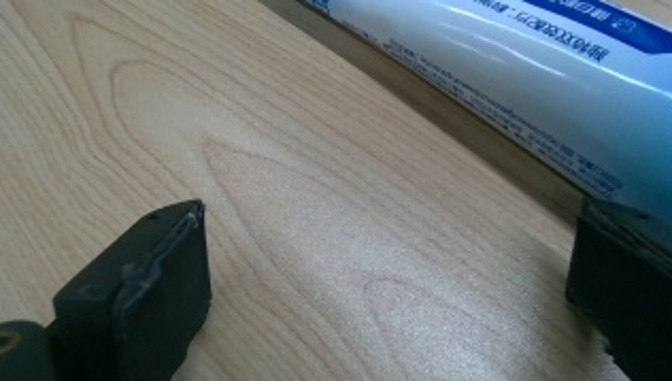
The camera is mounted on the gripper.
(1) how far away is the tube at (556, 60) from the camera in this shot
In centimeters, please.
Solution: roughly 9.8 cm
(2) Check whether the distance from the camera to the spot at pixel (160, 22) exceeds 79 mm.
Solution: yes
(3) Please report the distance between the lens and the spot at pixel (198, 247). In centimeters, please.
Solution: roughly 8.5 cm
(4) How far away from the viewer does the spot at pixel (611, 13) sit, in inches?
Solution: roughly 4.0 in
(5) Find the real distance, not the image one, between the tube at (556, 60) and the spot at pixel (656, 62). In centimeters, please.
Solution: roughly 1.9 cm
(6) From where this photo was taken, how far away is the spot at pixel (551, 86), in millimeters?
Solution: roughly 98 mm
